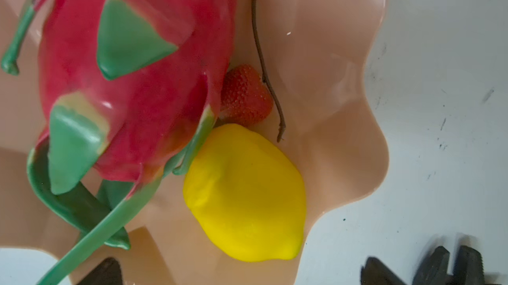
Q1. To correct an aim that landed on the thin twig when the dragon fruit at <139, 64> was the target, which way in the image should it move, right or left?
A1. left

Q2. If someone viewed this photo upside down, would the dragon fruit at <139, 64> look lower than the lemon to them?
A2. yes

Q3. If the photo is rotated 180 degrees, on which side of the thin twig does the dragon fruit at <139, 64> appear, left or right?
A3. right

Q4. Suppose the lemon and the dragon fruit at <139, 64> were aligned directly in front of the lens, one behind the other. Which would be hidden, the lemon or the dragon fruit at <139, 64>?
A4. the lemon

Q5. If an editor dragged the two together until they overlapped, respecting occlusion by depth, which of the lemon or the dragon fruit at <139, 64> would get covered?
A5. the lemon

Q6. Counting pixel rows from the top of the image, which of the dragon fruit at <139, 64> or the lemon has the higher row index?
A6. the lemon

